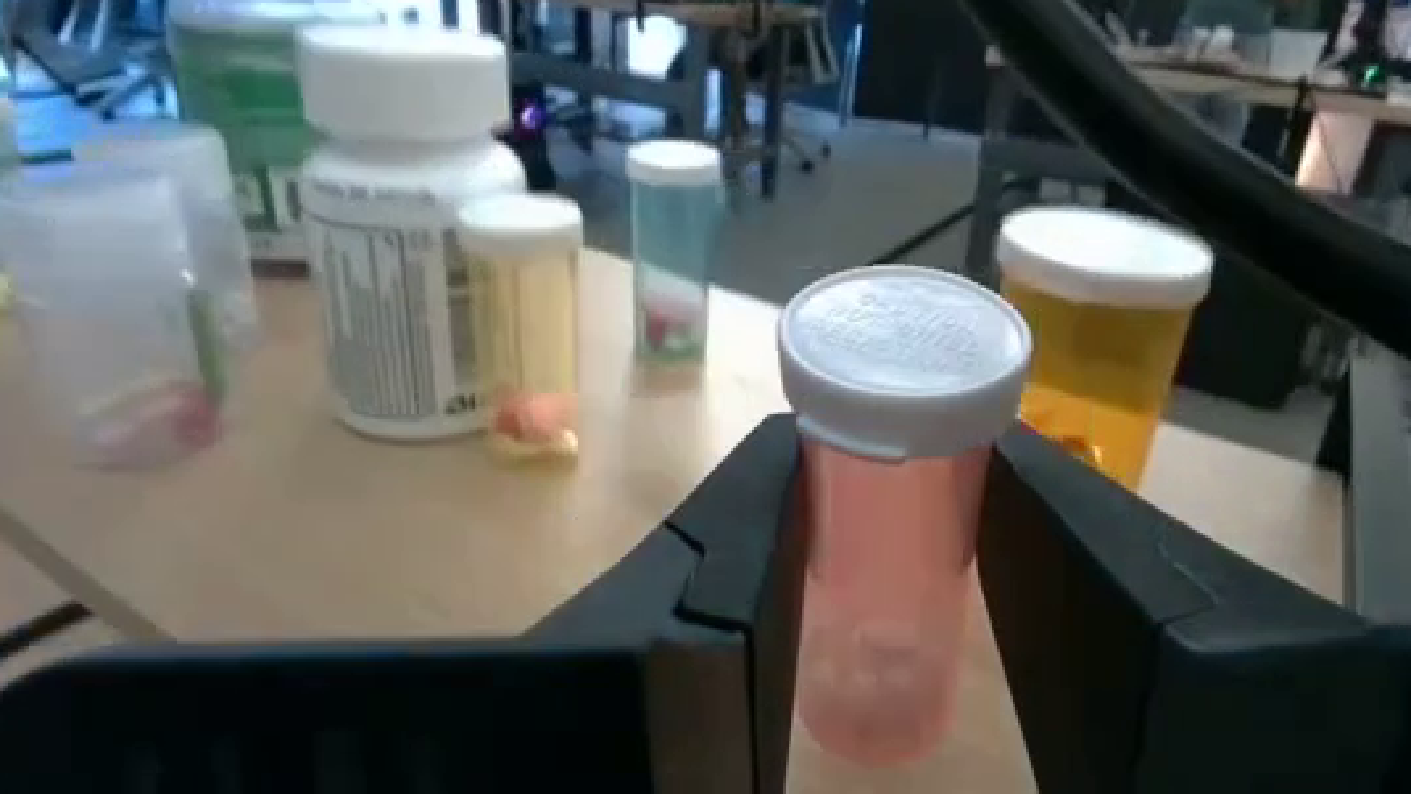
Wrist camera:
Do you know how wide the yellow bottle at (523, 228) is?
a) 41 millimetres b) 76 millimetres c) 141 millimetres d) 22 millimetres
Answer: d
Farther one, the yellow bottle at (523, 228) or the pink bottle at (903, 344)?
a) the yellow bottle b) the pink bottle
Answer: a
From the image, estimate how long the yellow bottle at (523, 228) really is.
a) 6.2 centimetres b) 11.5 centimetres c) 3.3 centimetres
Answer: a
